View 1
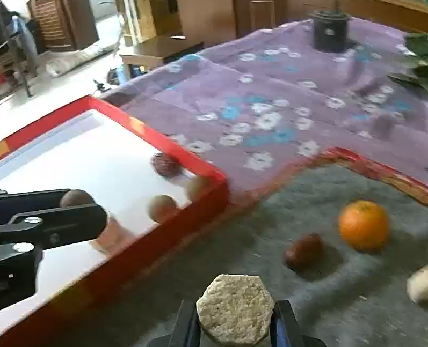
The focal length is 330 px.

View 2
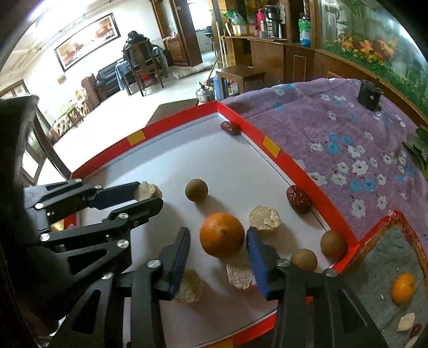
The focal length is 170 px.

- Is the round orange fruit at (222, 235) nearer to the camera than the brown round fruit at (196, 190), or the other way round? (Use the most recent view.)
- The round orange fruit
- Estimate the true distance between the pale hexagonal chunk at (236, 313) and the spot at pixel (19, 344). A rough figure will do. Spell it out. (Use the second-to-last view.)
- Fifteen centimetres
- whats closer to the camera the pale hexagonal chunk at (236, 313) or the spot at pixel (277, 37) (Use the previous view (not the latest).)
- The pale hexagonal chunk at (236, 313)
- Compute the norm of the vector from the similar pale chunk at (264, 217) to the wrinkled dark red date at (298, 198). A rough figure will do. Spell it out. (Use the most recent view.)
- Four centimetres
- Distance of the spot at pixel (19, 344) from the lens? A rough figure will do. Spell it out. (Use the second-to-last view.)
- Sixteen centimetres
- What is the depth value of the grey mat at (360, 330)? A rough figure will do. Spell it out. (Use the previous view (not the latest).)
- Sixteen centimetres
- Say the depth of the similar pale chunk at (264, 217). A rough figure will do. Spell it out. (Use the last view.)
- Thirteen centimetres
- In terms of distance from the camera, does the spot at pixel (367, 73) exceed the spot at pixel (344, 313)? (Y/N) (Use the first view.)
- Y
